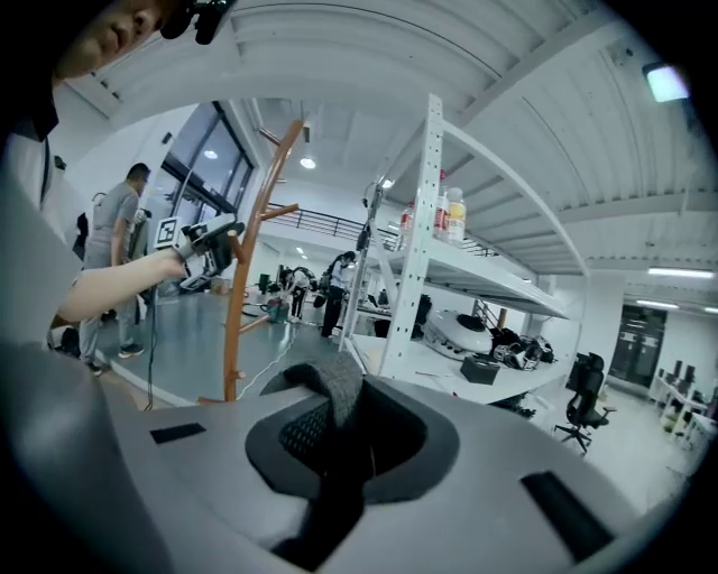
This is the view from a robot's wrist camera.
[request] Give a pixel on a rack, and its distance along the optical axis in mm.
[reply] (248, 246), 339 mm
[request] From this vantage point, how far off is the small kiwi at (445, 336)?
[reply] I can't see the small kiwi here.
